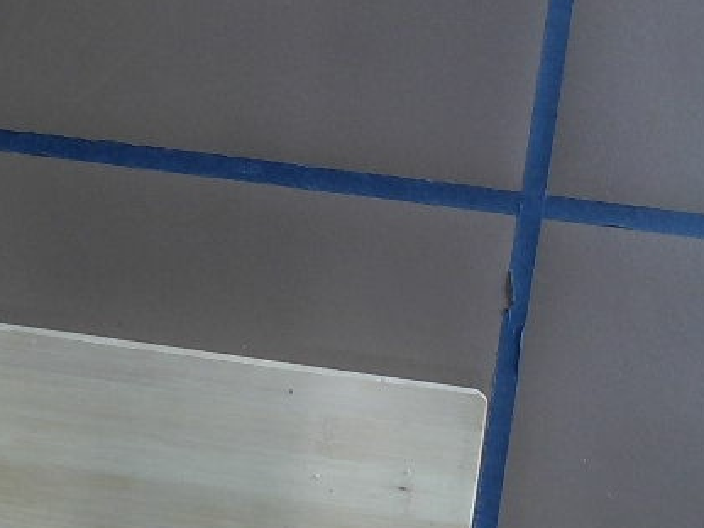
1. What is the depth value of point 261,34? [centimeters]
33.5 centimeters.
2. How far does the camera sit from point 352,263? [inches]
13.1 inches.
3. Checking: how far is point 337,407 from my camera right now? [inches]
12.6 inches.
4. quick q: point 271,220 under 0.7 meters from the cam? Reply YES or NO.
YES.
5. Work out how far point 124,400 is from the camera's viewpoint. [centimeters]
32.0 centimeters.
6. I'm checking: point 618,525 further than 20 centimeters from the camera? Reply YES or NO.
YES.
